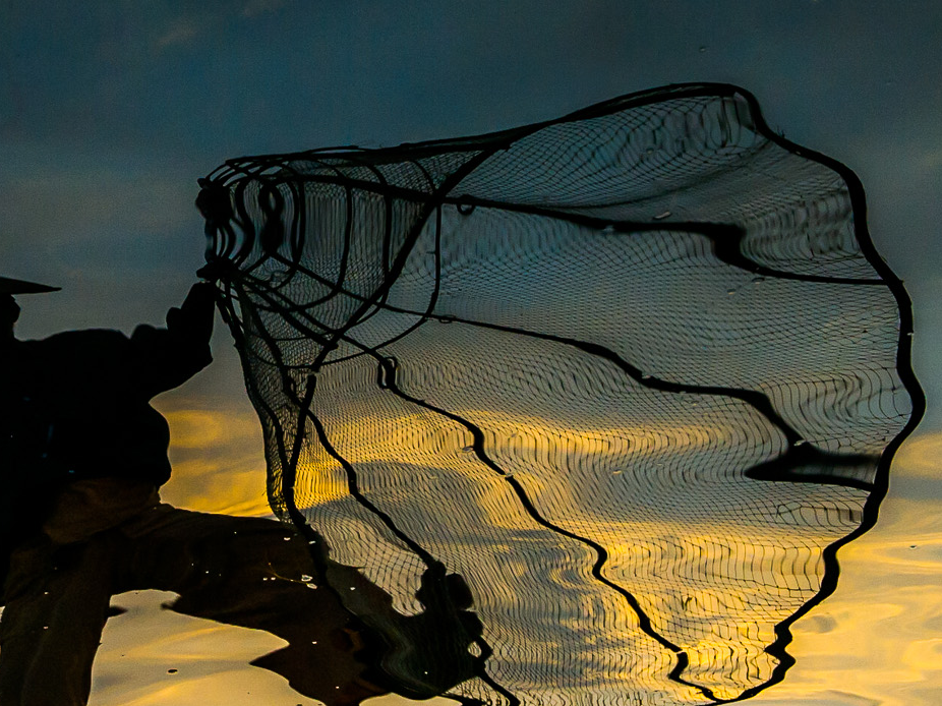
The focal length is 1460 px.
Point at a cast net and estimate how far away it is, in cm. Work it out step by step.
Position in the image: (573, 397)
Edge pixels: (207, 256), (872, 507)
Size in the image = sqrt((872 - 207)**2 + (507 - 256)**2) = 711 px
Physical size ~ 163.8 cm
Distance from the camera = focal length * physical size / size in the image = 1460 * 163.8 / 711 = 336.4 cm
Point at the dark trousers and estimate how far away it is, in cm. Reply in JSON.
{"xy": [75, 627], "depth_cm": 346.1}
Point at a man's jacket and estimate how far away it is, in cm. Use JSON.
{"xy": [2, 463], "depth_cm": 330.1}
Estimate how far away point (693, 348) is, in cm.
332.7
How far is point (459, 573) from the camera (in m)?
3.530
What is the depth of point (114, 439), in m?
3.299
